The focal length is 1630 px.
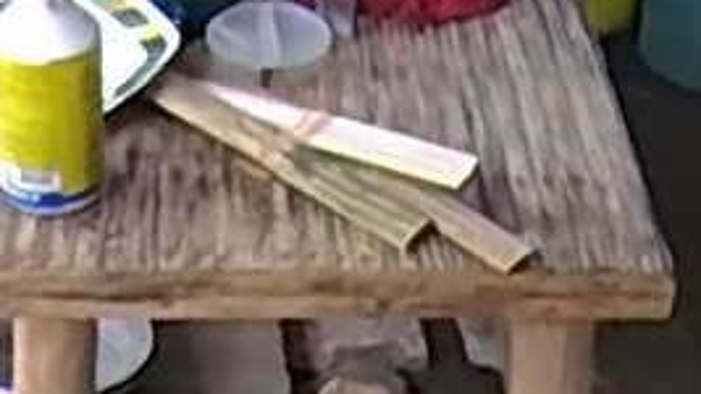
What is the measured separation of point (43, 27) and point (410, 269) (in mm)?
378

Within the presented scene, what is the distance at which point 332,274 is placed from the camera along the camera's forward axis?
143.4cm

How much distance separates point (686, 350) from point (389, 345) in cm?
41.0

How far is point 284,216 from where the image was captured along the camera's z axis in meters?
1.48

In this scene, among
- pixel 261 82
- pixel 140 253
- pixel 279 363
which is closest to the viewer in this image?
pixel 140 253

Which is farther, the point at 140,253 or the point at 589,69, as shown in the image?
the point at 589,69

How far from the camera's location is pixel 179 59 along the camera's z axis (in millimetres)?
1674

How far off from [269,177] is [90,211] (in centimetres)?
17.3

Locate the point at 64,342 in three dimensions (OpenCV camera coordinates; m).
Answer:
(-0.265, 0.135, 1.494)

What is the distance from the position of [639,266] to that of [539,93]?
293mm

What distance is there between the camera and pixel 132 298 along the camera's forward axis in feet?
4.60

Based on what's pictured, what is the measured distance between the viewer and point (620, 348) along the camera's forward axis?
2225 millimetres

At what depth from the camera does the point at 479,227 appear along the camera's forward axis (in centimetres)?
149.3

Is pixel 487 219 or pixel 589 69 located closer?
pixel 487 219

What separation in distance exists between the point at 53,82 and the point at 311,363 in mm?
990

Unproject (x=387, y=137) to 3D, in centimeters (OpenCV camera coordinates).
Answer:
(3.5, -5.7, 159.1)

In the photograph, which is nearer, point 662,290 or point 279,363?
point 662,290

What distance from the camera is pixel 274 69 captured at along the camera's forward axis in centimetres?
166.8

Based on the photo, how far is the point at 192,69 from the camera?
1.68 meters

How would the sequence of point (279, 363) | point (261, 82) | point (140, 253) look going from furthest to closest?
point (279, 363) → point (261, 82) → point (140, 253)

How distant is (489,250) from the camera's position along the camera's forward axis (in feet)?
4.83

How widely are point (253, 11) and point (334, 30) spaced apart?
9.0 cm

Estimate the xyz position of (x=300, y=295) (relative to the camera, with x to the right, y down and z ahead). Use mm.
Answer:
(-44, 87, 1444)
